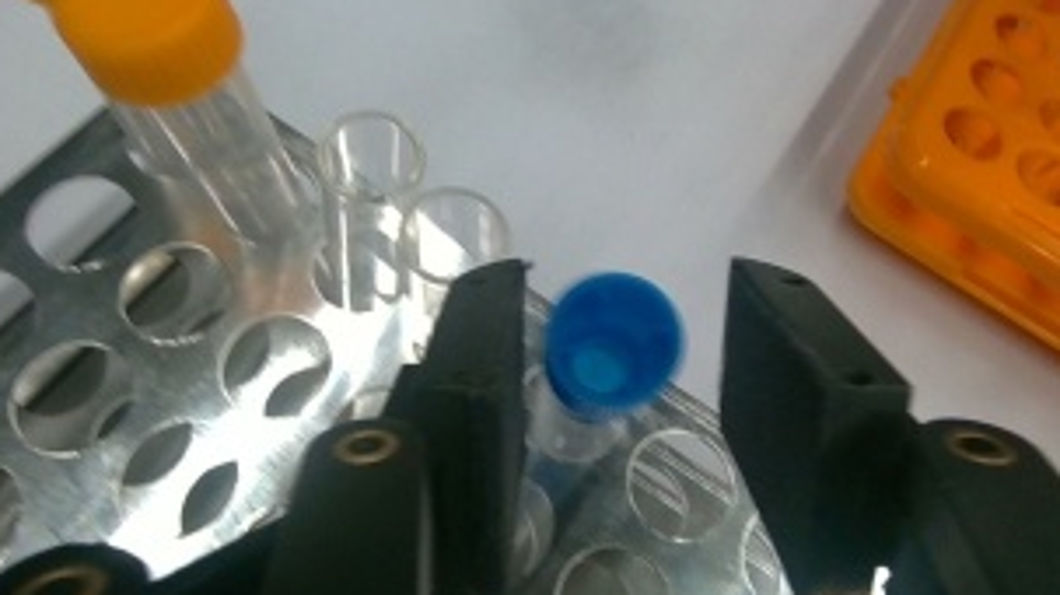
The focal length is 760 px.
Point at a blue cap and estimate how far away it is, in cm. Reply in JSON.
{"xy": [613, 337], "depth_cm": 9.5}
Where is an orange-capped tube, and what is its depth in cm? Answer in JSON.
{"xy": [141, 8], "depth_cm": 9.4}
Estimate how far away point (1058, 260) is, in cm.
19.6
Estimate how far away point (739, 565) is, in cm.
12.9
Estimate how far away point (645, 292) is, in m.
0.09
